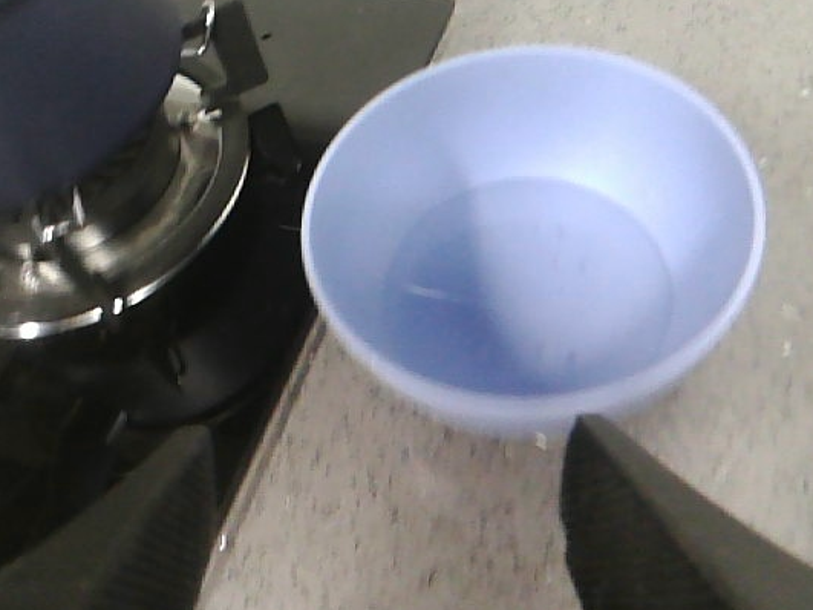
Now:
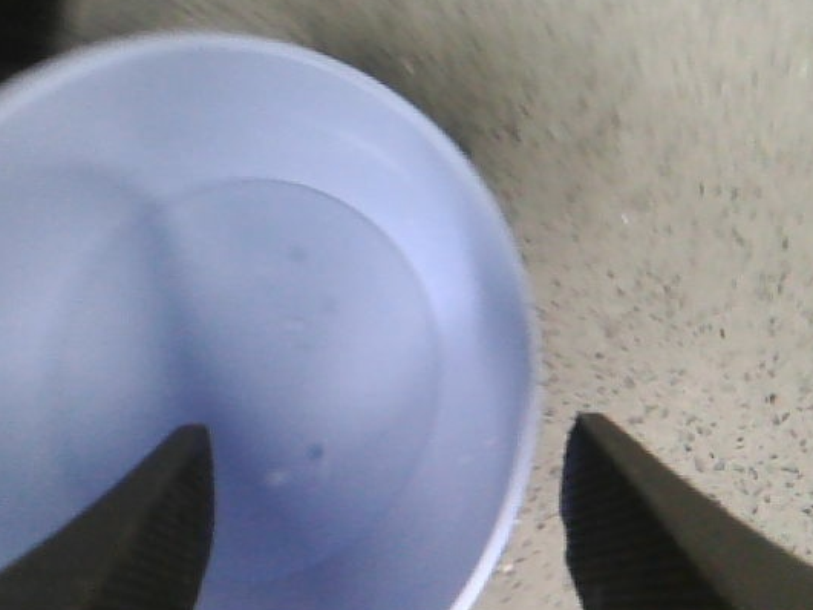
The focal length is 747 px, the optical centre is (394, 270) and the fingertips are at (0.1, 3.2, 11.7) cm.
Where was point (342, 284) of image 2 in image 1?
[594, 251]
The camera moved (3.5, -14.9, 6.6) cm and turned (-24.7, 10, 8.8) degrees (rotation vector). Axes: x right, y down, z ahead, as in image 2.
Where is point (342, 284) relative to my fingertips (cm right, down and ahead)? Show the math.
Same point in image 1: (594, 251)
Lens distortion: small
Corrected for the turn = (594, 251) rotated by (24.7, -10, -8.8) degrees = (441, -114)
Shift in y = -114 - 284 = -398 px
Pixels from centre = -114 - 270 = -384 px
Depth = (focal length · move down - pixels from centre · move ahead) / shift = (747 · (-14.9) - (-384) · 6.6) / (-398) = (-11130.3 - (-2534.4)) / (-398) = -8595.9 / (-398) = 21.6 cm
Right of the camera = (x - centre x) · depth / focal length = (342 - 394) · 21.6 / 747 = -1.5 cm
Down from the camera = (y - centre y) · depth / focal length = (284 - 270) · 21.6 / 747 = 0.4 cm
From the fingertips = (right, down, depth) - fingertips = (-1.5, 0.4, 21.6) - (0.1, 3.2, 11.7) = (-1.6, -2.8, 9.9) cm
If I closed now, would that point be between the fingertips? no
